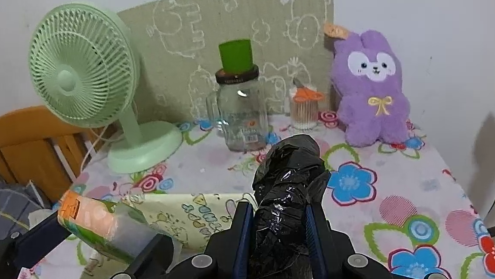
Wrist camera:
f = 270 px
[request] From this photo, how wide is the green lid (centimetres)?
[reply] It's about 4.9 cm across.
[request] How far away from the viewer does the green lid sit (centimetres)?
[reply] 38.6 cm, roughly.
